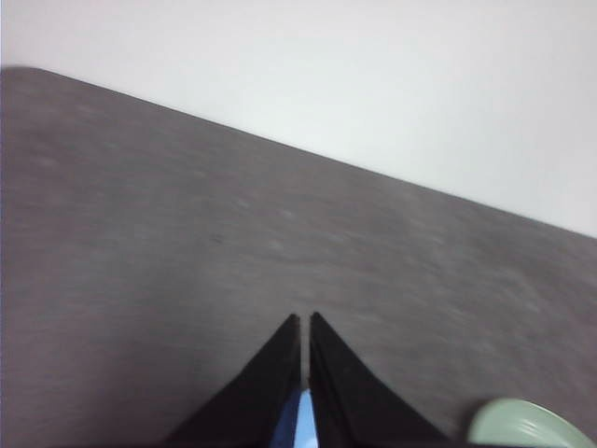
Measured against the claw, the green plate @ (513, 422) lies right.
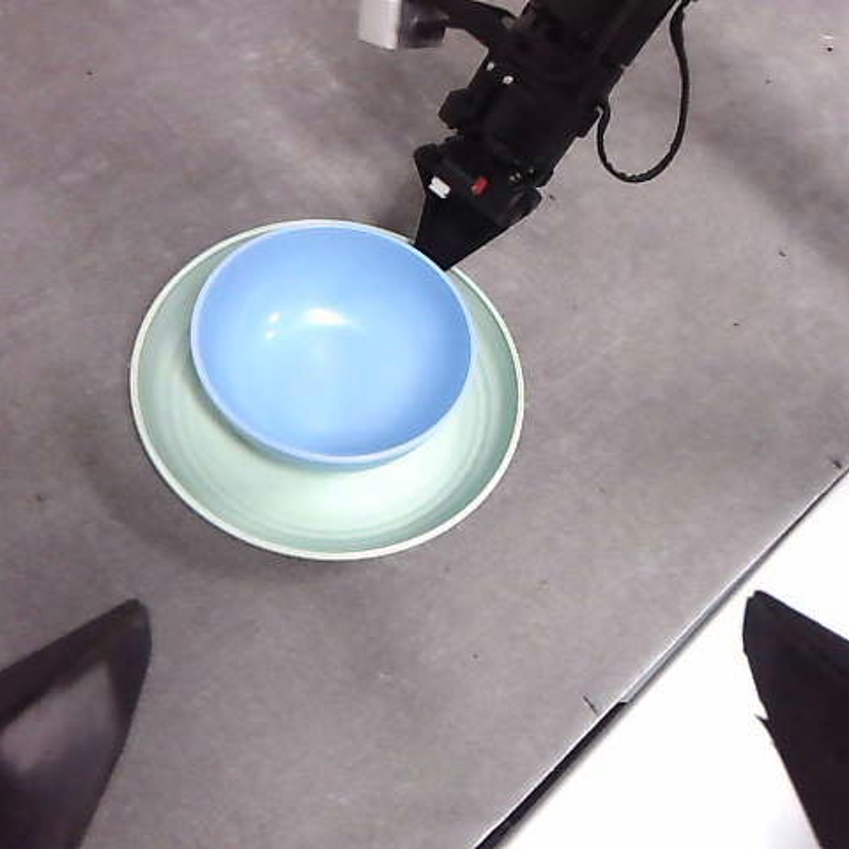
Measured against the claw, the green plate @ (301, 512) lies left.
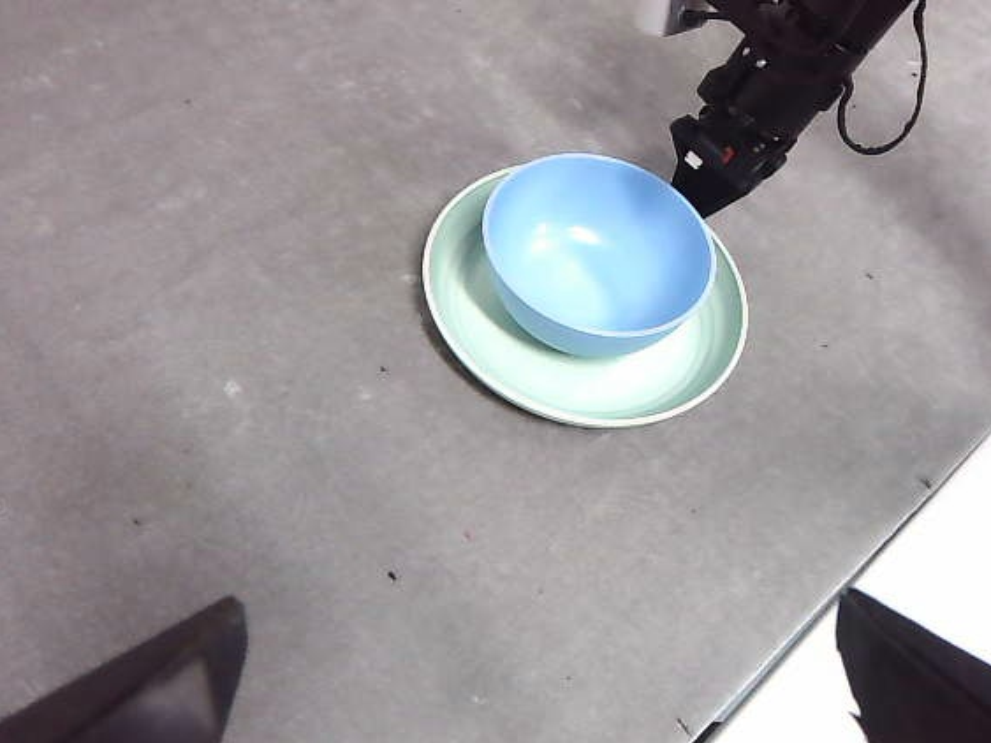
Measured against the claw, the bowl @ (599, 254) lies right.
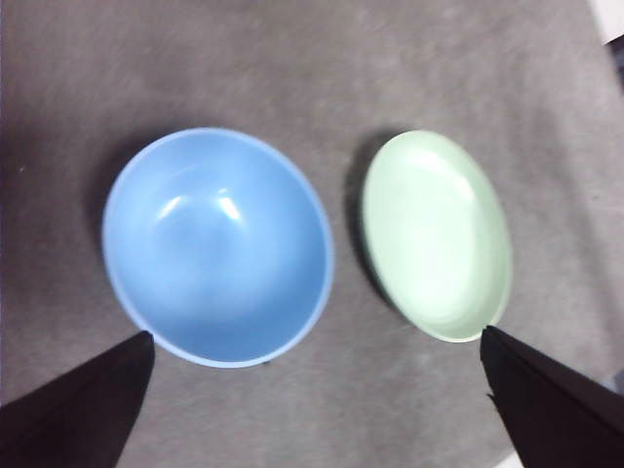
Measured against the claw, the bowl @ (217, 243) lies left.
